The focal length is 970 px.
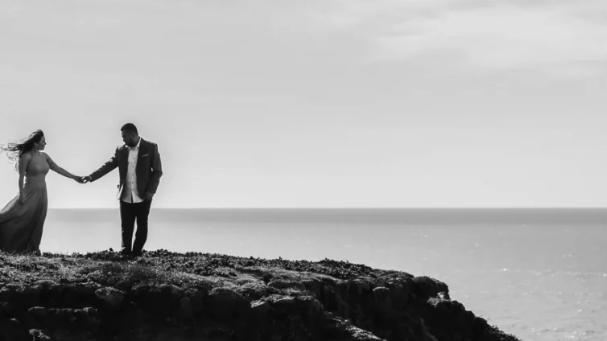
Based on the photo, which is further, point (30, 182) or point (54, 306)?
point (30, 182)

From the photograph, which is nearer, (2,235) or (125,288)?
(125,288)

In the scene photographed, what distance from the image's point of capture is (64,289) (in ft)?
44.5

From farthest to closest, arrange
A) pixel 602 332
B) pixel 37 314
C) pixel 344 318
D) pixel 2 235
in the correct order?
pixel 602 332 → pixel 2 235 → pixel 344 318 → pixel 37 314

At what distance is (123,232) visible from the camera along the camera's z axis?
17.9 m

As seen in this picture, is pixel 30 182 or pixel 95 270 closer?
pixel 95 270

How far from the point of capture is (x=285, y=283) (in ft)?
50.4

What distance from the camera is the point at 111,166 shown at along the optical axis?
60.9 ft

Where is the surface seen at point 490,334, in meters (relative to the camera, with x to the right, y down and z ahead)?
(3.31, 2.90, 17.13)

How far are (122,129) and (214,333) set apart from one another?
5.68 meters

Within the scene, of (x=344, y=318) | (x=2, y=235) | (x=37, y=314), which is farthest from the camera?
(x=2, y=235)

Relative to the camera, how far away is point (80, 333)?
42.9 ft

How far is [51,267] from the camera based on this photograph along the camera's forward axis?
1482 cm

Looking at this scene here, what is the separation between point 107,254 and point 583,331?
35.4 metres

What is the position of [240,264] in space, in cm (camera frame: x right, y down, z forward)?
(-111, 166, 1709)

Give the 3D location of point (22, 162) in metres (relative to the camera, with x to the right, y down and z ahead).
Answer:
(-5.48, -0.15, 19.05)

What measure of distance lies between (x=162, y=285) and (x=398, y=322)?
4.25 m

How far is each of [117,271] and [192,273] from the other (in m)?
1.29

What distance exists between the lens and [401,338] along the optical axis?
15.7m

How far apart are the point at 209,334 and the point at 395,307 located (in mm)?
4050

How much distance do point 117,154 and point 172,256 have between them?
220 cm

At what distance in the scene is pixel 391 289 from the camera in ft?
54.9

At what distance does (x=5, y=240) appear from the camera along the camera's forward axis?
1872 cm
